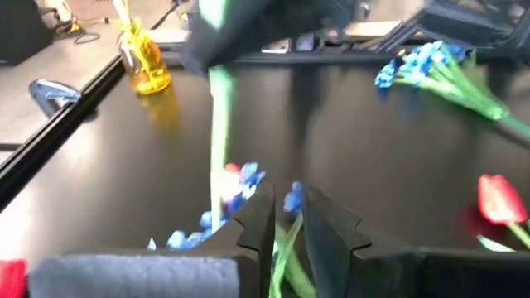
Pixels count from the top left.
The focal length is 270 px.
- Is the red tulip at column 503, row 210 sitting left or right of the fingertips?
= right
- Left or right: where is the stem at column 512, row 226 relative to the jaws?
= right
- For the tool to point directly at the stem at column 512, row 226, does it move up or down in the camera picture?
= down
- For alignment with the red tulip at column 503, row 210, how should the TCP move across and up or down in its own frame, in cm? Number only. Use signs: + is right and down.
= [20, 8]
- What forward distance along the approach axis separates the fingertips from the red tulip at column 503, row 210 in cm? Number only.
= 11
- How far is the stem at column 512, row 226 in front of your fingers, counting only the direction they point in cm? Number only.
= 10
